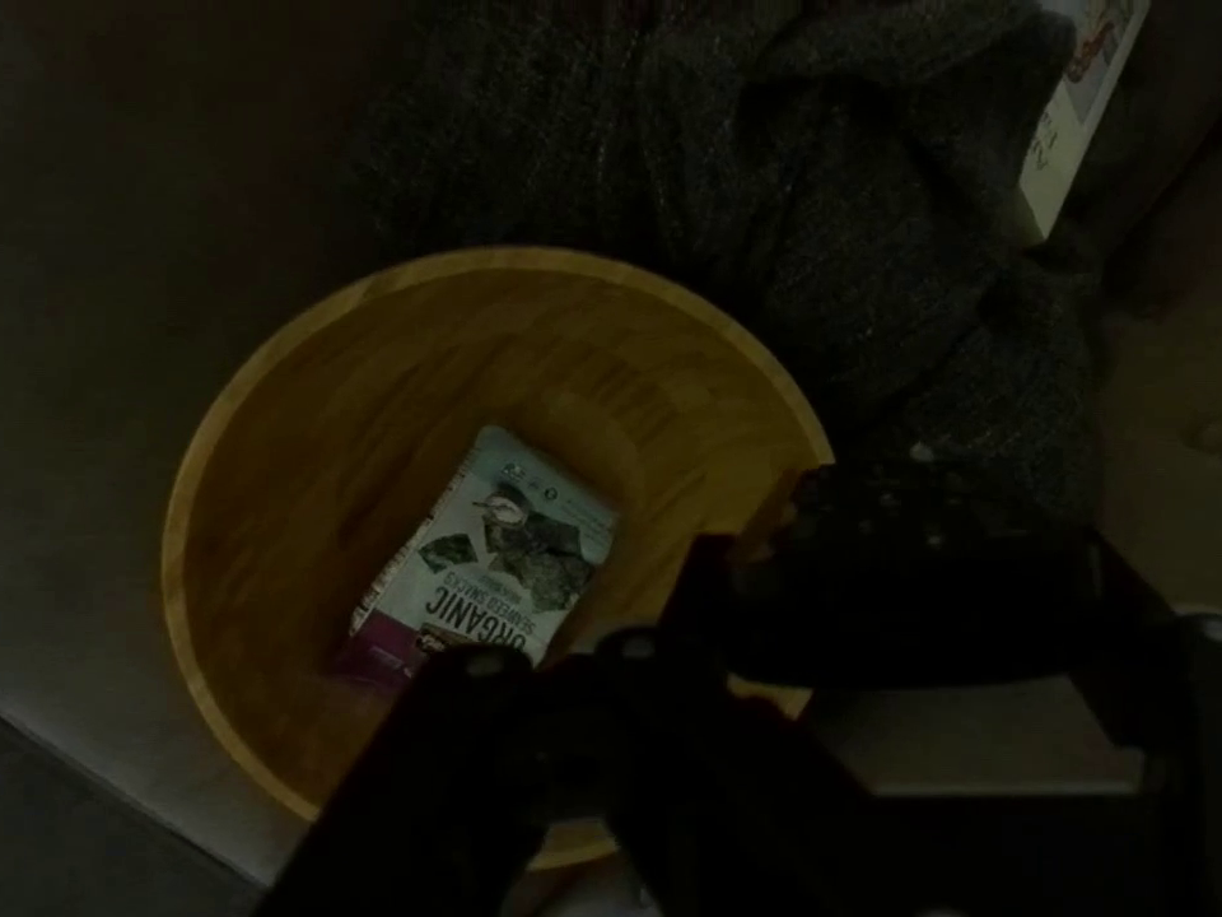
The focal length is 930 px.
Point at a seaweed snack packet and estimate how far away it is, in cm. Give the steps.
Location: (500, 548)
Opposite edges: (407, 540), (551, 643)
Size in the image = sqrt((551 - 407)**2 + (643 - 540)**2) = 177 px
True size ~ 8.7 cm
Distance = focal length * true size / size in the image = 930 * 8.7 / 177 = 45.7 cm
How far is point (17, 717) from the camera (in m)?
0.508
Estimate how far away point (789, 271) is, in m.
0.383
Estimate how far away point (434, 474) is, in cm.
47.5
